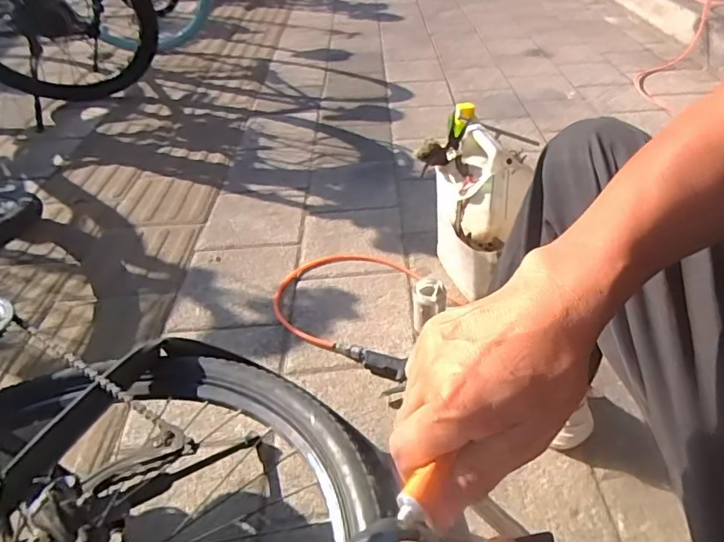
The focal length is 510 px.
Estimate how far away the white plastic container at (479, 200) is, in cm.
97.9
